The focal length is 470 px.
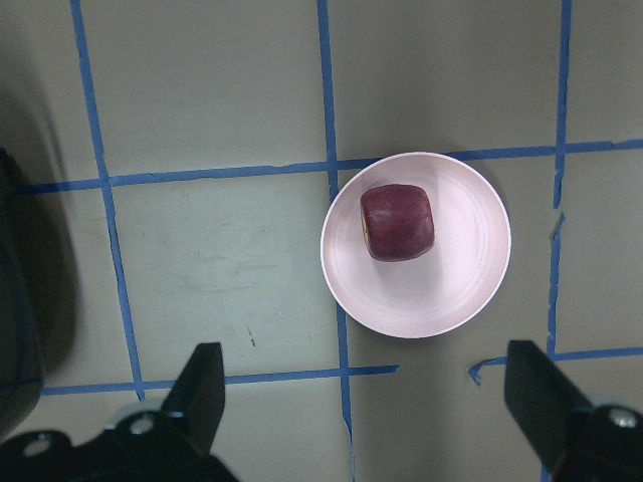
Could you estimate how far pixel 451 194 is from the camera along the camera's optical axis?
49.2 cm

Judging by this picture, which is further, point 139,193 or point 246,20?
point 139,193

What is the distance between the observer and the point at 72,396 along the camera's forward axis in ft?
1.786

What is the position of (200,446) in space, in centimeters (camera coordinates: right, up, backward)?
(-3.2, -5.1, -11.7)

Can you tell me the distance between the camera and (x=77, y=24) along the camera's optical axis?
0.456 meters

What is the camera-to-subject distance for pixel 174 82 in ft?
1.540

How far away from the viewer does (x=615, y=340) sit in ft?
1.771

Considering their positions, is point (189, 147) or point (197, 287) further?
point (197, 287)

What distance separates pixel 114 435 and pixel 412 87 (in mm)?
444

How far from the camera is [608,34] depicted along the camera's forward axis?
1.527 ft

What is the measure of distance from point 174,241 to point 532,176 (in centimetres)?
38.8

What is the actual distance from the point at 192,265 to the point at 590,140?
1.449 ft

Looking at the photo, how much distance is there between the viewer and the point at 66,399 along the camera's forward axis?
0.545m

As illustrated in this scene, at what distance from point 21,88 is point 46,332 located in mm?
263

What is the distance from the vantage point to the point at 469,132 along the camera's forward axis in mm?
485

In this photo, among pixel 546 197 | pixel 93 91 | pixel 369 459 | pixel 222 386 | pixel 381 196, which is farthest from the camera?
pixel 369 459

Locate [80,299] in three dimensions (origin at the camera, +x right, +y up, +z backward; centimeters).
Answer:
(-27.5, -6.7, -51.8)

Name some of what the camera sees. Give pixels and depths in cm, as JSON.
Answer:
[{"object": "wide pink plate", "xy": [471, 270], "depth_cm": 50.8}, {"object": "dark red apple", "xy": [399, 221], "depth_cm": 42.3}]
